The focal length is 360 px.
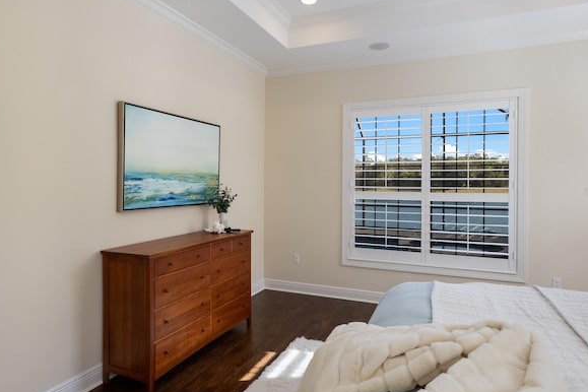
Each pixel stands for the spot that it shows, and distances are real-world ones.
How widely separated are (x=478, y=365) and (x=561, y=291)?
1445mm

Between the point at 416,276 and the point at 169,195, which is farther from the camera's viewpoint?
the point at 416,276

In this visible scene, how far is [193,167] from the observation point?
329 cm

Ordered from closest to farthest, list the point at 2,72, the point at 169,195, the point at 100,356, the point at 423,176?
the point at 2,72 < the point at 100,356 < the point at 169,195 < the point at 423,176

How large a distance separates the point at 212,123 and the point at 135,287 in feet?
6.15

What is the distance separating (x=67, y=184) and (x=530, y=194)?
13.2 feet

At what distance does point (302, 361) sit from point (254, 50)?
10.3 ft

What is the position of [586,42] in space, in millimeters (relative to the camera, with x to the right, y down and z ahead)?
(2770, -1458, 3335)

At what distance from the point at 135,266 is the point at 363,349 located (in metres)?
1.67

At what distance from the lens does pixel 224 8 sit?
2972mm

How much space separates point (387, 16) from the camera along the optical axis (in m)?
3.42

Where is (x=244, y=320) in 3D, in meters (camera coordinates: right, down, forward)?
(-0.47, 1.18, 3.43)

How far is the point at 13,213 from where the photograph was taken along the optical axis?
2002mm

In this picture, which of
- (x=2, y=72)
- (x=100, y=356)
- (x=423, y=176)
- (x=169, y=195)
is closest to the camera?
(x=2, y=72)

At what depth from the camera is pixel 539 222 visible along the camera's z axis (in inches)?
139

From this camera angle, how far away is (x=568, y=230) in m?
3.44

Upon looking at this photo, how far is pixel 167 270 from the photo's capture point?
2.43 m

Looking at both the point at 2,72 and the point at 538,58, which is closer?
the point at 2,72

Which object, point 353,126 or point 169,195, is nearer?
point 169,195

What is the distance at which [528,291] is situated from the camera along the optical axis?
84.8 inches

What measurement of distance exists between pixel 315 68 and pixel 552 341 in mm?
3694

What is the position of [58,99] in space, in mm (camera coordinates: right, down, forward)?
(-1452, -599, 2207)

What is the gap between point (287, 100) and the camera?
455cm
